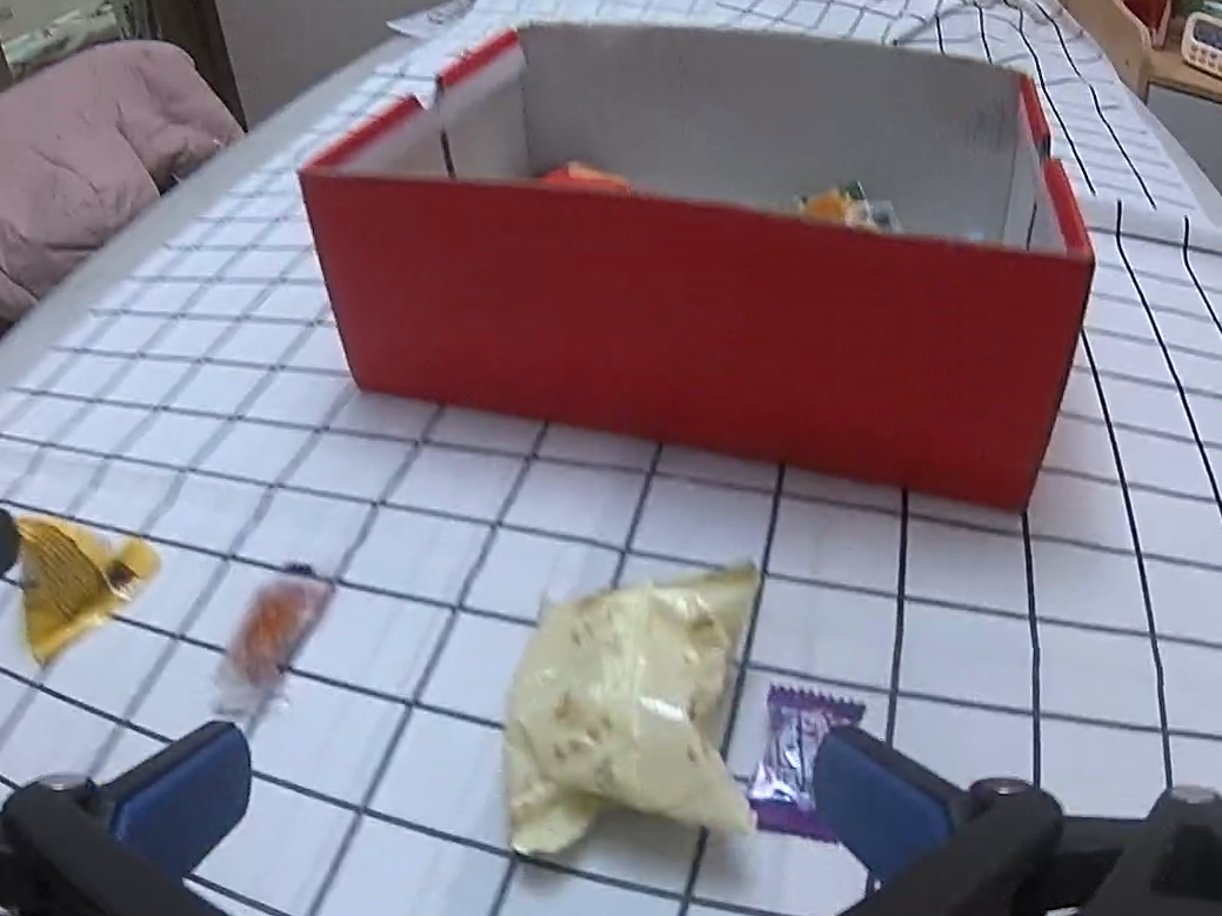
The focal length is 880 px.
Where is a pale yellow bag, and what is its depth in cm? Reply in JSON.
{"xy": [630, 708], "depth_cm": 21.4}
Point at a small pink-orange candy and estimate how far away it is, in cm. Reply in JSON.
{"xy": [274, 632], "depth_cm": 27.7}
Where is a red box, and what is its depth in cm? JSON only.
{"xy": [707, 339], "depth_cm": 28.7}
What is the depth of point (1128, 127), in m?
0.554
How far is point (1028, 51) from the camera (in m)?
0.653
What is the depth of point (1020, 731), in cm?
22.9
